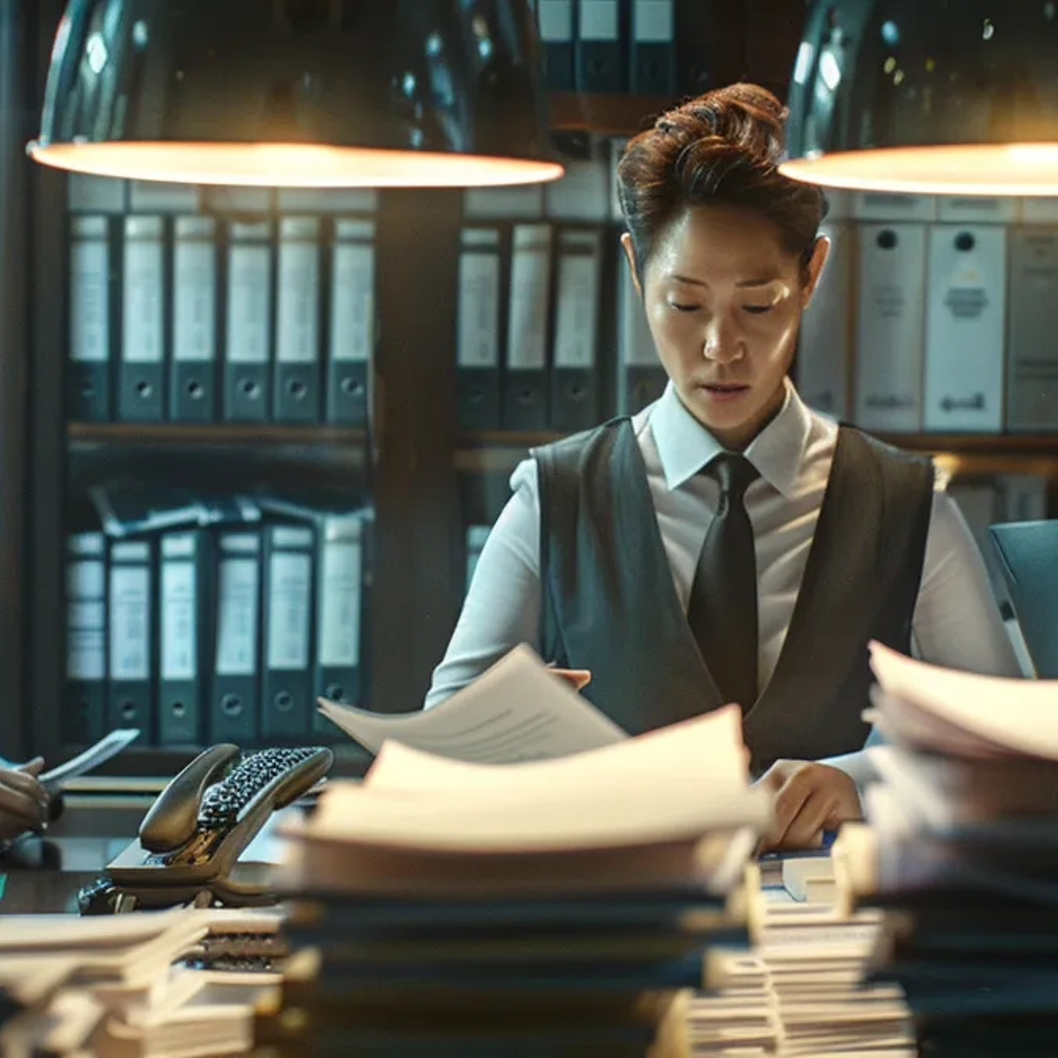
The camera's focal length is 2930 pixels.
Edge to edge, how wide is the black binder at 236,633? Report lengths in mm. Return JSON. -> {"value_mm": 71}
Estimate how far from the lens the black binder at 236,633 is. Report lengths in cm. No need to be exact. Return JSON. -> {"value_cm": 409}
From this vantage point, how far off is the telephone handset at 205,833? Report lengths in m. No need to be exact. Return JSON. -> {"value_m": 2.52}
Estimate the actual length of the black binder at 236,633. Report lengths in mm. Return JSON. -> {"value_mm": 331}
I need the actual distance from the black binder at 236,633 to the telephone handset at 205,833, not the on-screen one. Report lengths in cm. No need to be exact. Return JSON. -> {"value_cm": 160}
